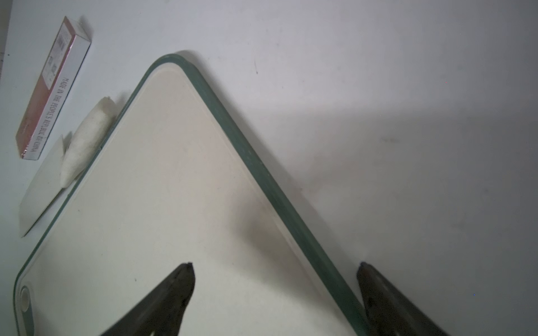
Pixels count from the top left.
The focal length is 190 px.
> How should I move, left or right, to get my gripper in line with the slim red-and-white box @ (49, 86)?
Left, as far as I can tell.
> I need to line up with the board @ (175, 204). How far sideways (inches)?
About 3.0 in to the left.
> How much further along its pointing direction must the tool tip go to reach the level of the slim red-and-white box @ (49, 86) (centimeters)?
20.2 cm ahead.
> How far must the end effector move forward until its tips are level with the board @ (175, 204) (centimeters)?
Roughly 5.8 cm ahead of the tips.
